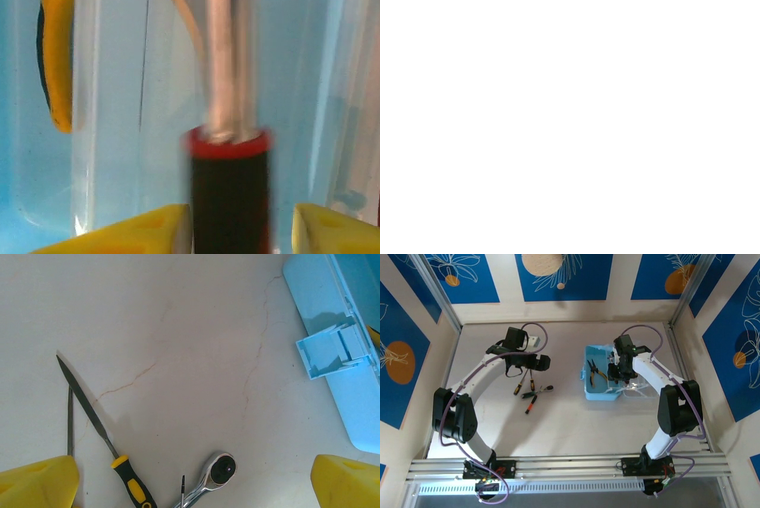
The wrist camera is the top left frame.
The planar move that aligns the end effector with the red-and-black handle at 230,175 is 0.2 cm to the left and 2.4 cm up.
The image puts the red-and-black handle at 230,175 at a depth of 7.3 cm.
